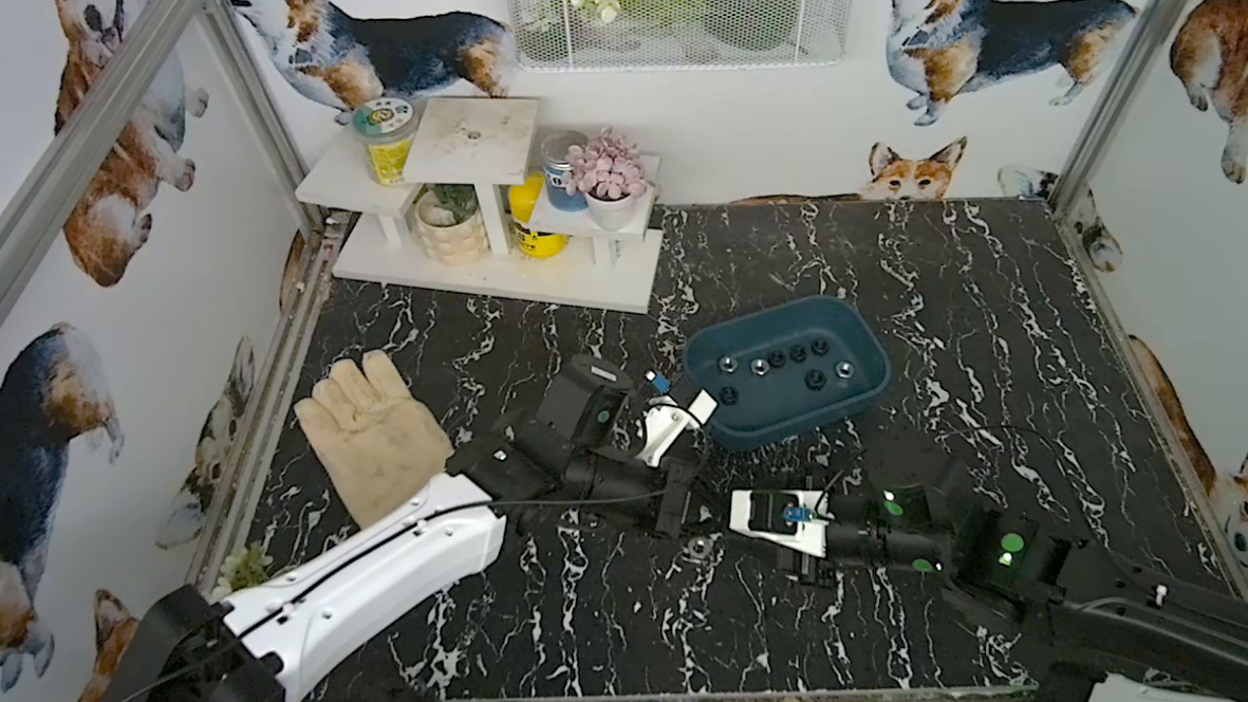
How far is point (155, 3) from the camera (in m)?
0.88
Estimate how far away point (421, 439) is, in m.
0.98
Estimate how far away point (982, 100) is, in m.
1.14
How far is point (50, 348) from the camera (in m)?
0.72
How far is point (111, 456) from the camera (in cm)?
79.5
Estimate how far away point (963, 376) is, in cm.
104.5
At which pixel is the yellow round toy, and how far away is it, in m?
(524, 197), 1.065 m
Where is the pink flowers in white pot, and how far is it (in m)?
(608, 170), 0.915 m
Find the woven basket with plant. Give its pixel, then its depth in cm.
(452, 229), 110.6 cm
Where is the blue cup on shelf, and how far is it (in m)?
(555, 145), 0.985 m
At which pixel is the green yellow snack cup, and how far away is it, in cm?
(387, 125), 99.5 cm
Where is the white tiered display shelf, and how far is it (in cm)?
(472, 216), 110.8 cm
